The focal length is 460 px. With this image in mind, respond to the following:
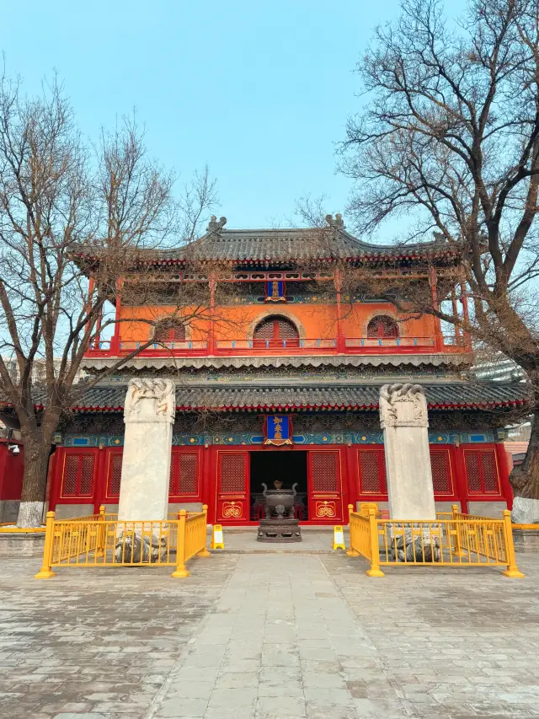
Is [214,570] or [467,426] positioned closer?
[214,570]

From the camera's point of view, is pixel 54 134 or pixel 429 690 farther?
pixel 54 134

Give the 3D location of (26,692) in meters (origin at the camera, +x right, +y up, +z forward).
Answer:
(-1.77, -2.42, 3.34)

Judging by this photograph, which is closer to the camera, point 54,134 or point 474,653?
point 474,653

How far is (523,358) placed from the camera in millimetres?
11125

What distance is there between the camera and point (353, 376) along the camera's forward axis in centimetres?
1609

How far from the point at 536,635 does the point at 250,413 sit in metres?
10.6

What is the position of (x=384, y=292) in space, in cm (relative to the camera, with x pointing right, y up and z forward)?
(391, 229, 1561)

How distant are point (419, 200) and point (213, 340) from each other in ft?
26.6

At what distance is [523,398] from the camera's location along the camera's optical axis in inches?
528

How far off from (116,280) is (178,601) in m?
8.72

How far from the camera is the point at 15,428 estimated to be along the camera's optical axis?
1470 cm

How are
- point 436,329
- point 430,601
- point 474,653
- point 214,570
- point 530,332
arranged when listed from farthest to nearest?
point 436,329, point 530,332, point 214,570, point 430,601, point 474,653

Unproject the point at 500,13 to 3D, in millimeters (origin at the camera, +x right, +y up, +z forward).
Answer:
(5433, 8134, 10789)

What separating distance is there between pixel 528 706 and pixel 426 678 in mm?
711

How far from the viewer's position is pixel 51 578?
7531 millimetres

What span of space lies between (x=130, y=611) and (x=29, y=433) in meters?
7.01

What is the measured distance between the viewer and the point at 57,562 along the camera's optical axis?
26.1ft

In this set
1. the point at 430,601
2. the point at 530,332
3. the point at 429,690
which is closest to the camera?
the point at 429,690

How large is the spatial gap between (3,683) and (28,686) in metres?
0.24

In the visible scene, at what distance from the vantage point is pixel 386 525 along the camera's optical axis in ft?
26.0

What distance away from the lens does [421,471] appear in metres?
8.72

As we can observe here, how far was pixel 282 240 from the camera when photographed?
821 inches
